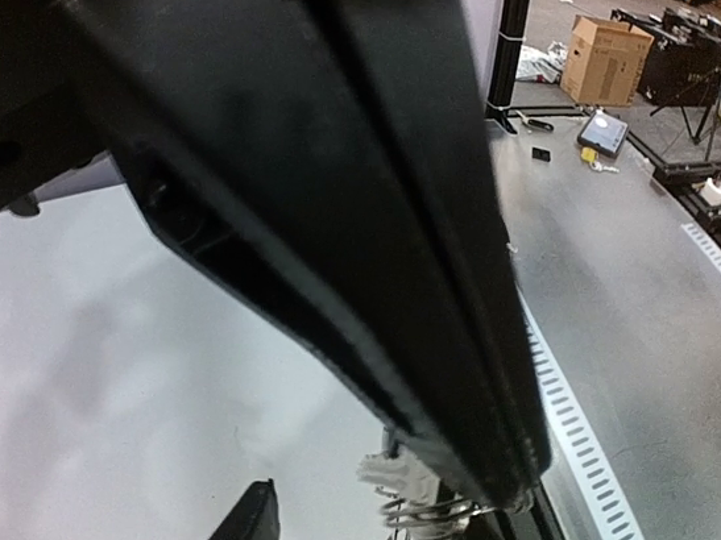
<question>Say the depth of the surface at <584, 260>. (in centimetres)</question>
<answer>50.4cm</answer>
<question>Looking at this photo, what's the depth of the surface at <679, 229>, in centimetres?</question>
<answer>55.2cm</answer>
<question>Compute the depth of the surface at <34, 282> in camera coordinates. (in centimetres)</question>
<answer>45.4cm</answer>
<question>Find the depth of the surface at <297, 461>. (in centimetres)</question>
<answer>34.2cm</answer>
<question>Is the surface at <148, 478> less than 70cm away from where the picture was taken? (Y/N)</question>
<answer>Y</answer>
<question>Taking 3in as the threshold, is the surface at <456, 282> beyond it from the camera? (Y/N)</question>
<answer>N</answer>
